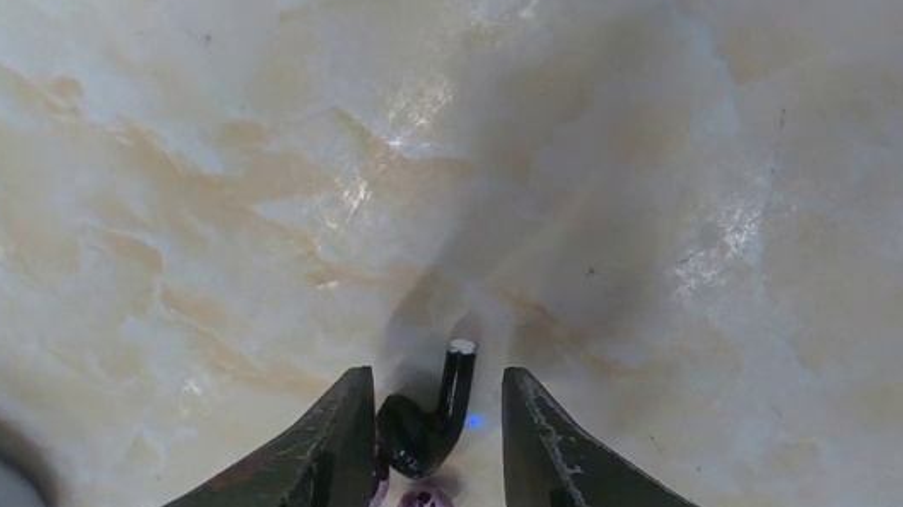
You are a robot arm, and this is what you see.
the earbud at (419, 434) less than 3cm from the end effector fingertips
Yes
